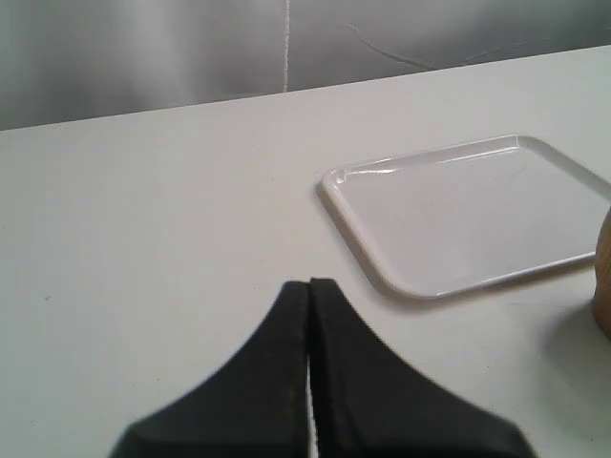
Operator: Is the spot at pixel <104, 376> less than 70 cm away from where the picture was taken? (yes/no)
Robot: yes
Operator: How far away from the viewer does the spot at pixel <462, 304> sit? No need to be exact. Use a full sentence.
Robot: The camera sees the spot at pixel <462, 304> at a depth of 34 cm.
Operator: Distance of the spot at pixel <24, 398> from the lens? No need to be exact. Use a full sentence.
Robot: The camera's distance to the spot at pixel <24, 398> comes out to 36 cm.
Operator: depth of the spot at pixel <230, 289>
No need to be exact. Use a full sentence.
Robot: The camera sees the spot at pixel <230, 289> at a depth of 38 cm.
